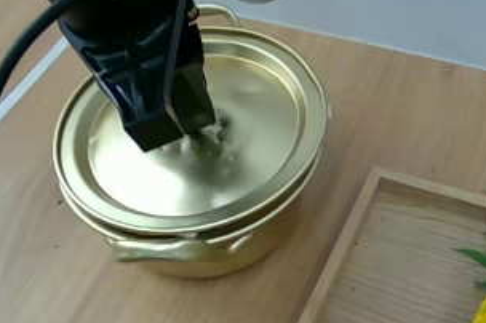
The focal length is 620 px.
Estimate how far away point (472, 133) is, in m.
0.464
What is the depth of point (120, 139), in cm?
38.3
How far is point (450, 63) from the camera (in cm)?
51.0
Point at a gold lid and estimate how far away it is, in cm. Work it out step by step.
Location: (224, 173)
Endpoints: (67, 195), (315, 80)
Size in the image = √((315 - 67)² + (195 - 80)²) = 273 px
True size ≈ 16.8 cm
Depth = focal length × true size / size in the image = 620 × 16.8 / 273 = 38.2 cm
